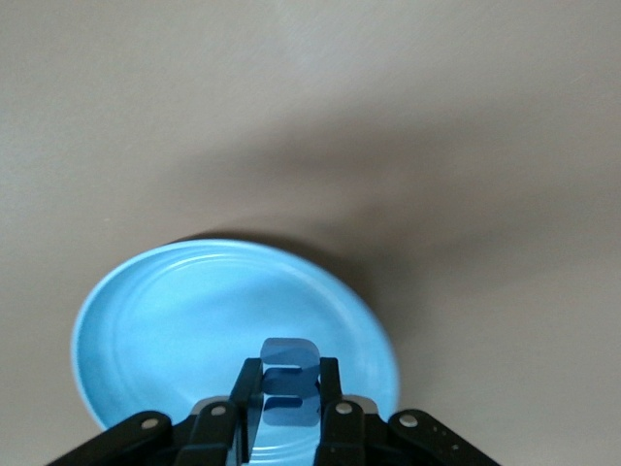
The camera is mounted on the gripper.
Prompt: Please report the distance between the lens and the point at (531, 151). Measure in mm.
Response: approx. 189 mm

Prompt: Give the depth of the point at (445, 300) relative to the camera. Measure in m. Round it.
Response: approx. 0.22 m

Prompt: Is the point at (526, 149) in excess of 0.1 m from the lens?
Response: yes

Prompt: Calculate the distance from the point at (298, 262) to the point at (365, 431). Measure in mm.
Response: approx. 100 mm

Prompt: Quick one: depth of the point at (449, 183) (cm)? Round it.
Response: approx. 20 cm

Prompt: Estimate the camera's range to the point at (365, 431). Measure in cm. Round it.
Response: approx. 11 cm

